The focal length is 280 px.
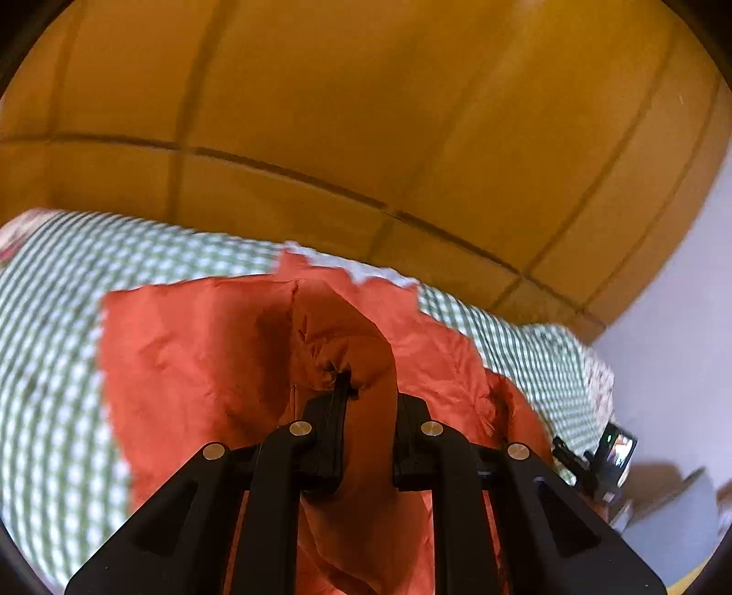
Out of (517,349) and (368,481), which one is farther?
(517,349)

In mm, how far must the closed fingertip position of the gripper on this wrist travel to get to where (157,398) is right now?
194

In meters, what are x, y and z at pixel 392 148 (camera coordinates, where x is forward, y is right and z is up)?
(0.406, 0.042, 0.252)

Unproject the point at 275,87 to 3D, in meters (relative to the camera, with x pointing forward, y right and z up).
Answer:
(0.311, -0.134, 0.322)

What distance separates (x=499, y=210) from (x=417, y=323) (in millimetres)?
289

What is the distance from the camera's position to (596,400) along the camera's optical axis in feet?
2.334

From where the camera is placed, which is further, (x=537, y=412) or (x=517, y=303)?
(x=517, y=303)

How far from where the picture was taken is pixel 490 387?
0.425 metres

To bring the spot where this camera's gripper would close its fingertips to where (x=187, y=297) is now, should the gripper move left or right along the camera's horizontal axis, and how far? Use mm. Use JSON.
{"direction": "left", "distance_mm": 196}

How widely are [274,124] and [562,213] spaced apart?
24.17 inches

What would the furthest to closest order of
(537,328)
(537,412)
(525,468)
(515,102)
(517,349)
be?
(537,328)
(517,349)
(537,412)
(515,102)
(525,468)

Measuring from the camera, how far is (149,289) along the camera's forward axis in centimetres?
24.7

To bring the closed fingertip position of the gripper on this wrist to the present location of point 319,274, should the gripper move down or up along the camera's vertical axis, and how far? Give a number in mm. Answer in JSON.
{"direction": "up", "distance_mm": 76}

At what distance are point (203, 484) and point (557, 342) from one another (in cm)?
92.8

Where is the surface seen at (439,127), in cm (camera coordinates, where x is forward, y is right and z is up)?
(38.2, 11.8, 28.7)

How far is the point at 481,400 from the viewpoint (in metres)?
0.402

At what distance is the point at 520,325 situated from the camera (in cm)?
79.6

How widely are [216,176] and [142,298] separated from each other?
0.895 ft

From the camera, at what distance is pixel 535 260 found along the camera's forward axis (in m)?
0.605

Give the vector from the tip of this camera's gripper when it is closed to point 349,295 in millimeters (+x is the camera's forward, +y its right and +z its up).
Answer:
(267, -23, 48)

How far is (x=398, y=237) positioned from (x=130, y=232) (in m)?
0.499

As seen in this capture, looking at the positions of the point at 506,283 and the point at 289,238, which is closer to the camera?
the point at 289,238

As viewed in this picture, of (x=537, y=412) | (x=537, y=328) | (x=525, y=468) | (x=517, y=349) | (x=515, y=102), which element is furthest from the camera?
(x=537, y=328)

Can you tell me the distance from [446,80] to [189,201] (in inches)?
19.25

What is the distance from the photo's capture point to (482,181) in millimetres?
457

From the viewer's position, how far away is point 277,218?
483mm

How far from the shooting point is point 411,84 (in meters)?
0.328
